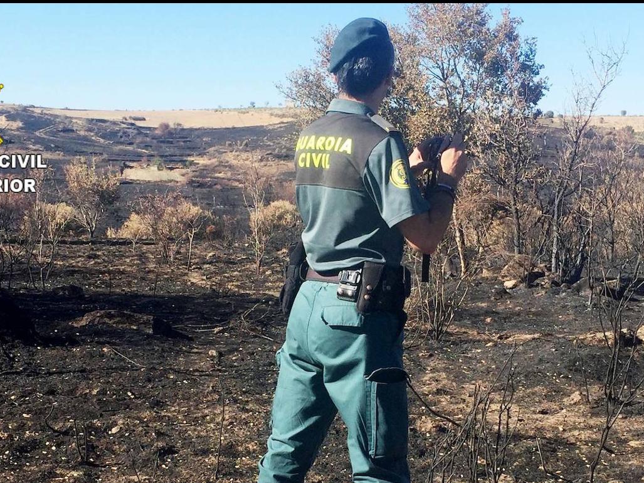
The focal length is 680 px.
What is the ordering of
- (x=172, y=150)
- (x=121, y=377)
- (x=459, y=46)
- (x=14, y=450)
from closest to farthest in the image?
(x=14, y=450) < (x=121, y=377) < (x=459, y=46) < (x=172, y=150)

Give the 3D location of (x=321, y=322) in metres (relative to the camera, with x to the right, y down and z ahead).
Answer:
(0.00, 0.24, 2.05)

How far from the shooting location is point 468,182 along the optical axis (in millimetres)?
10428

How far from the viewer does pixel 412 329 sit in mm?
6408

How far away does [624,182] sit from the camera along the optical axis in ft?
35.3

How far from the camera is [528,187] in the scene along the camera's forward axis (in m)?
10.5

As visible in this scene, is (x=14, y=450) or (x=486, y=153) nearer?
(x=14, y=450)

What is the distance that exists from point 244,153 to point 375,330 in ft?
113

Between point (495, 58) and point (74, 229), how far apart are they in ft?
33.9

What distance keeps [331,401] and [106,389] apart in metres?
2.68

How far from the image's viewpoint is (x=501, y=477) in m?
3.43

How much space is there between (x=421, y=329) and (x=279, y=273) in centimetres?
362

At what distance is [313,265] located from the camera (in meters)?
2.17

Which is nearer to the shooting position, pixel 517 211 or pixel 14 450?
pixel 14 450

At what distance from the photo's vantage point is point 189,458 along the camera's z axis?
11.5 ft

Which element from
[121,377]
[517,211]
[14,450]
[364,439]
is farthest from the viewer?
[517,211]

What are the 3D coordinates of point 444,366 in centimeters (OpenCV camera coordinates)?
(97, 99, 547)

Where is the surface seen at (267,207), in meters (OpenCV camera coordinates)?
(-1.39, -0.87, 17.41)

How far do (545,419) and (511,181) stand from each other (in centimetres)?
528

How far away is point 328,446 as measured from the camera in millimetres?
3760

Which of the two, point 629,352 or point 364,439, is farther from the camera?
point 629,352

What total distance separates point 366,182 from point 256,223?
8.13m

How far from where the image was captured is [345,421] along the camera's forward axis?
2028 millimetres
